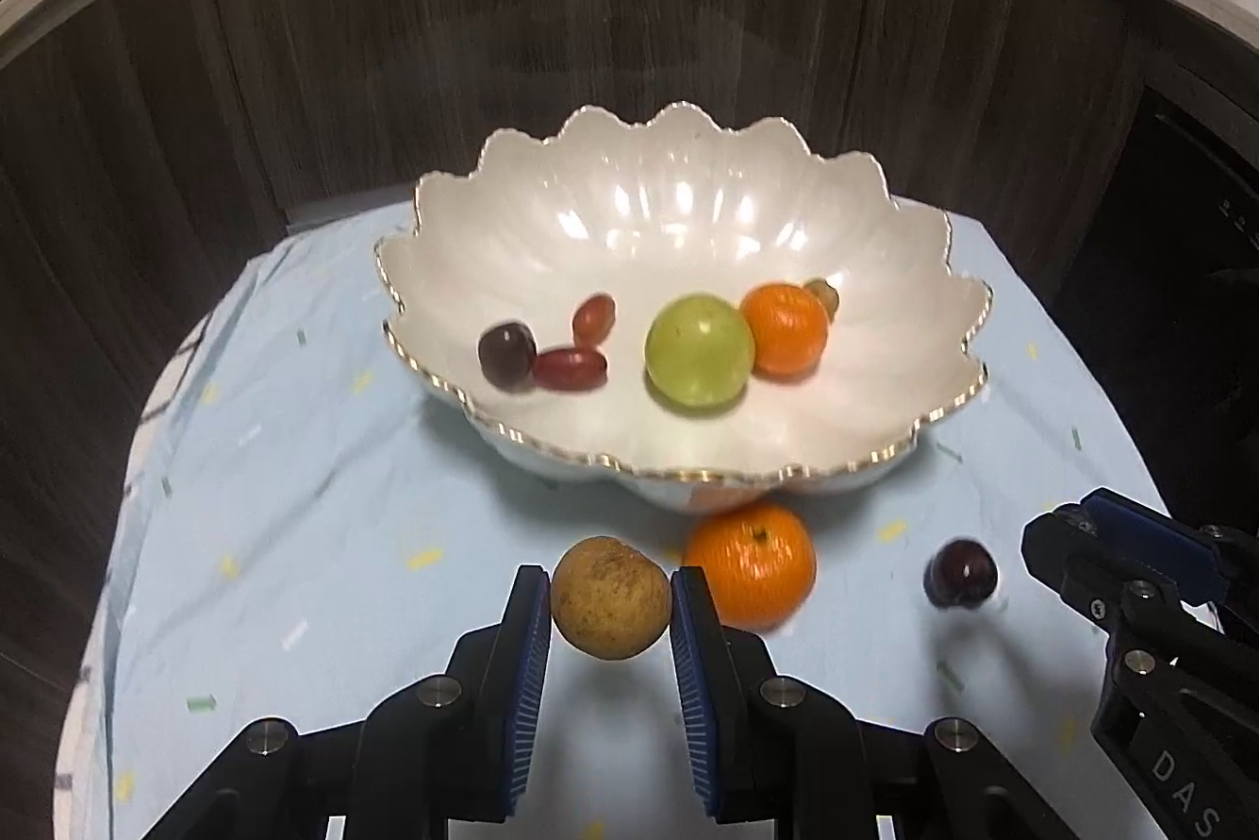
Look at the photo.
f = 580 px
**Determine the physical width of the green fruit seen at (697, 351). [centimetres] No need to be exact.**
5 cm

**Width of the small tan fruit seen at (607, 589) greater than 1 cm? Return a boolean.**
true

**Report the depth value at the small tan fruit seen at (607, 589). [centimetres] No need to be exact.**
11 cm

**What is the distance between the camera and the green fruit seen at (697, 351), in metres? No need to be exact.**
0.24 m

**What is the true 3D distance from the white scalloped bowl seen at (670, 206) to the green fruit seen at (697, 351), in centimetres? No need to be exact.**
15 cm

